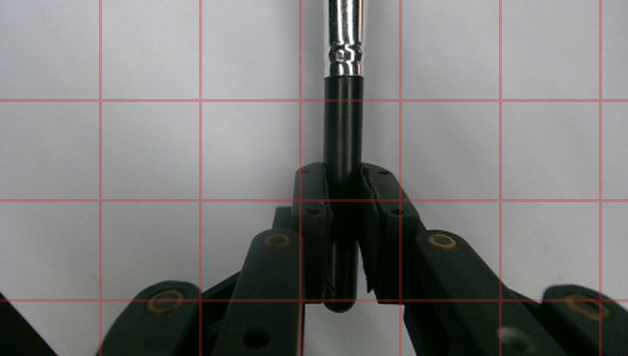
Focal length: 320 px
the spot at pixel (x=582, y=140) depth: 13 cm
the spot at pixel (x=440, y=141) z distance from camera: 12 cm
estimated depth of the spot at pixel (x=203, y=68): 11 cm
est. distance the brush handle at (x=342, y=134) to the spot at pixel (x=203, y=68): 6 cm
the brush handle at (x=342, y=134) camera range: 8 cm
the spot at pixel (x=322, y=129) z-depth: 12 cm
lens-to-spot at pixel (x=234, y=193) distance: 12 cm
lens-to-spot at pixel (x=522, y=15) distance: 12 cm
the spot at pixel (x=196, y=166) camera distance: 12 cm
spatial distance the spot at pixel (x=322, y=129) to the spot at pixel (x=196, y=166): 5 cm
